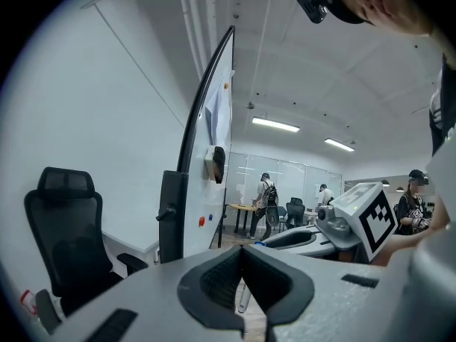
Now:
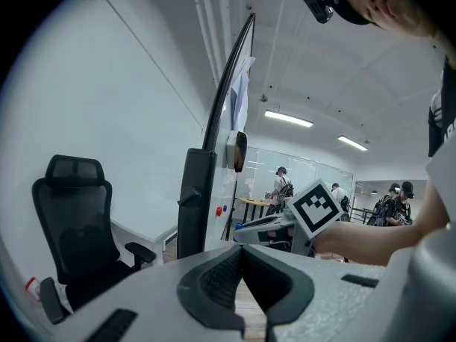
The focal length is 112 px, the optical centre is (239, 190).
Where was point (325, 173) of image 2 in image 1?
[313, 175]
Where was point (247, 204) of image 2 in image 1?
[239, 210]
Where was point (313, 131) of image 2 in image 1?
[300, 135]
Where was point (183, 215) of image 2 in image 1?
[162, 229]
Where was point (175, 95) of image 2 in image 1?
[162, 104]
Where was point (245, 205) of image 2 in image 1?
[237, 211]
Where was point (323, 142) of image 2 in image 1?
[310, 146]
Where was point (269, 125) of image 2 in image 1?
[256, 131]
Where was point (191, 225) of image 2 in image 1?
[169, 238]
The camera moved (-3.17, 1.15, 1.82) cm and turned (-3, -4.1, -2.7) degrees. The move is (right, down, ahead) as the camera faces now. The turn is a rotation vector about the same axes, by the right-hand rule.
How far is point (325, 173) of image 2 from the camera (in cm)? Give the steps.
Same point in image 1: (313, 175)
Lens distortion: too large to triangulate
Depth by eye ≈ 336.8 cm
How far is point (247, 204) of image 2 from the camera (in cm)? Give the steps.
Same point in image 1: (239, 210)
Lens distortion: small
With the camera's turn undone = (239, 210) rotated by (3, 4.1, 2.7) degrees = (246, 204)
Parallax in x = 246 − 247 = -1 px, too small to triangulate
Depth by eye ≈ 304.3 cm
